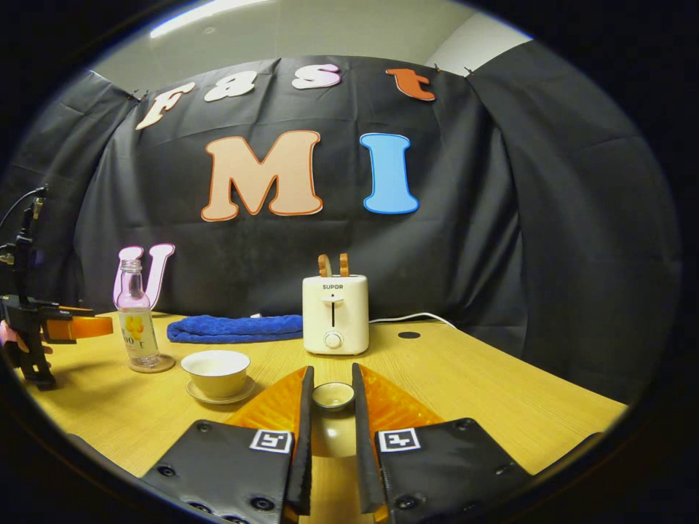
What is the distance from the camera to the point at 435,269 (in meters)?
0.649

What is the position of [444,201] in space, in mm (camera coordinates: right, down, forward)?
(289, -206, 647)

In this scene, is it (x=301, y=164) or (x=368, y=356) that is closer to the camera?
(x=368, y=356)

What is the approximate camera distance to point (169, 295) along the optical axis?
660 mm

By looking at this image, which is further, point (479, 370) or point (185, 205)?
point (185, 205)

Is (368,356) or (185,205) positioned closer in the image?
(368,356)

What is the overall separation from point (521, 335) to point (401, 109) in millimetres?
980

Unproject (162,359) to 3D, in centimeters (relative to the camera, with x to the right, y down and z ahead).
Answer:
(-33.6, 20.0, 28.6)

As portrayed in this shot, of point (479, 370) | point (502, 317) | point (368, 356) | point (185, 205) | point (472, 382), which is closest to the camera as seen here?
point (472, 382)

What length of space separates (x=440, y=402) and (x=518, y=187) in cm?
70.6

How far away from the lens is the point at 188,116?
25.44 inches

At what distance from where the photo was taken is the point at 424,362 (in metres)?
0.359

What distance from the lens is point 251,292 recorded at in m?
0.706

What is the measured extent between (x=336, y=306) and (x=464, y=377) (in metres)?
0.260

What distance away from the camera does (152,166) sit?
0.637m

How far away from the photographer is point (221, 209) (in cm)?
65.2

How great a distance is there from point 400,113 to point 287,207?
597mm

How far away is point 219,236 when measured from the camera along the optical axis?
0.667m

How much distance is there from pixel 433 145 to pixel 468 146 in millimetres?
126

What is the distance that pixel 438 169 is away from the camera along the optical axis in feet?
2.216

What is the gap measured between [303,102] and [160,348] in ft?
3.279

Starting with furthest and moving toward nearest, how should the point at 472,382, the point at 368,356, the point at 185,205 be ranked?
the point at 185,205
the point at 368,356
the point at 472,382

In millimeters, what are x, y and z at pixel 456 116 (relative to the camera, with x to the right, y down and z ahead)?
(427, -648, 678)
